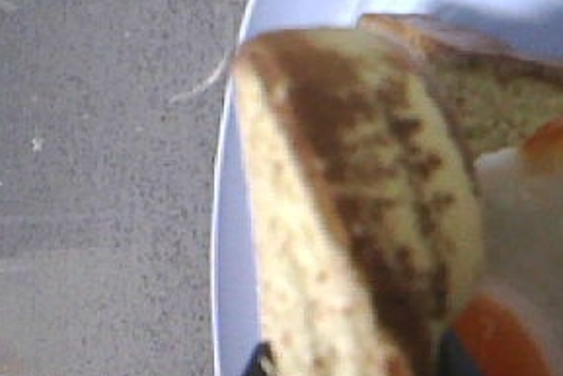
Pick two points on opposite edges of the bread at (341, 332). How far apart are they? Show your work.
True span ≈ 1.9 cm
Opposite edges: (267, 341), (449, 320)
Span in the image = √((449 - 267)² + (341 - 320)²) = 183 px
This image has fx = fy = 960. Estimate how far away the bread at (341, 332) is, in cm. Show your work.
Distance = focal length · true span / span in the image = 960 · 1.9 / 183 = 10.0 cm
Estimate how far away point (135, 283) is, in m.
0.42
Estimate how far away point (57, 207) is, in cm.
54.7
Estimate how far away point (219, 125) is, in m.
0.33
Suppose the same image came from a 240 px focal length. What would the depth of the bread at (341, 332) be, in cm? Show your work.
Distance = focal length · true span / span in the image = 240 · 1.9 / 183 = 2.5 cm
